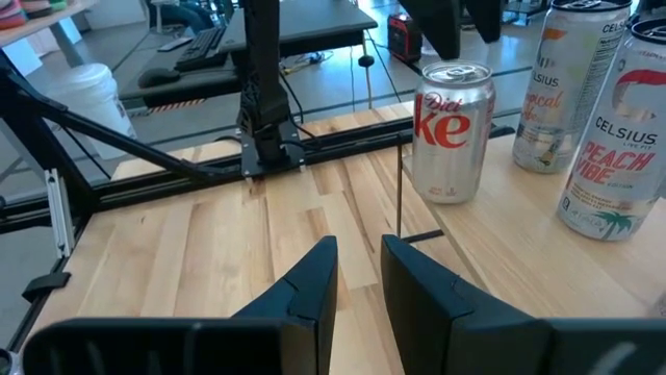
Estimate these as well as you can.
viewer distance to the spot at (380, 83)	3130 mm
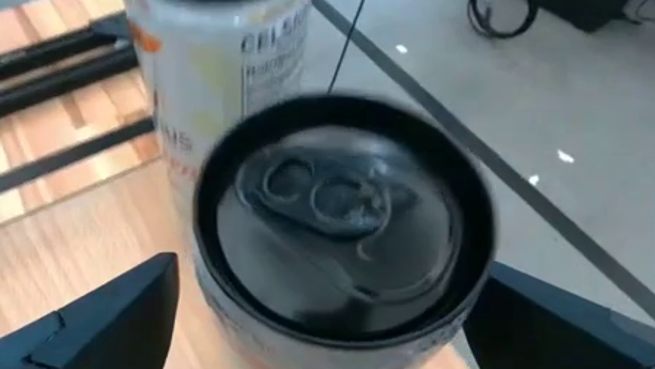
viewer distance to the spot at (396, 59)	1906 mm
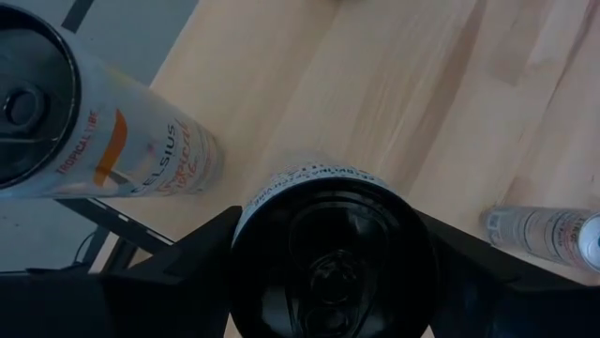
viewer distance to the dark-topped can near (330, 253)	77 mm
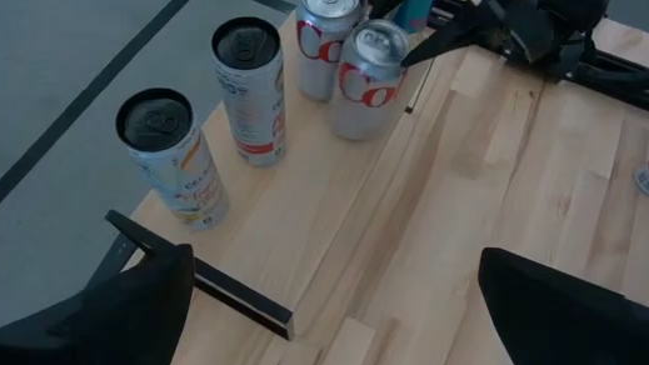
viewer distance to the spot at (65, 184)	1481 mm
